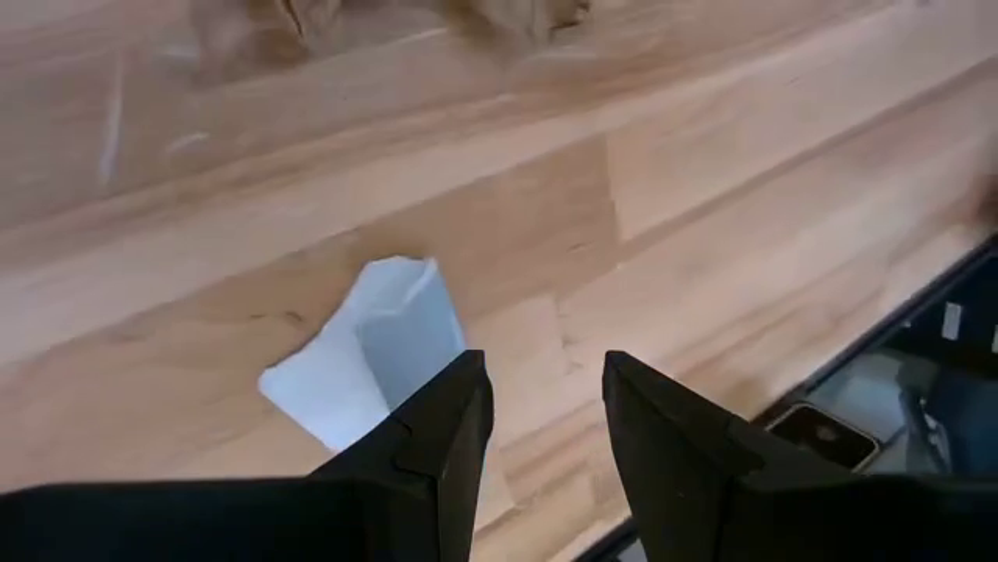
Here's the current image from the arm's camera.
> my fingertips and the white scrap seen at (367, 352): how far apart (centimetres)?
about 6.7 cm
